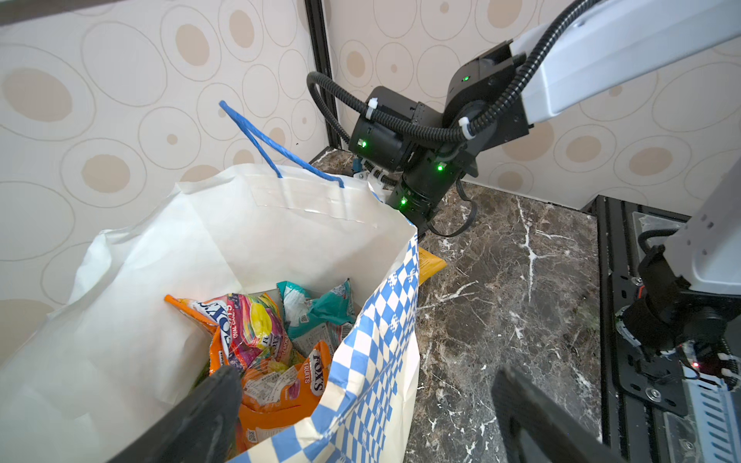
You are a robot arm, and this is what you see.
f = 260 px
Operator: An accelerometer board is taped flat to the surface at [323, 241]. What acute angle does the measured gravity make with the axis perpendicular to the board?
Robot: approximately 86°
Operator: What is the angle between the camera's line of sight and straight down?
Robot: approximately 43°
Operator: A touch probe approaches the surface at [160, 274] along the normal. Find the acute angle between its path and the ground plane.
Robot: approximately 4°
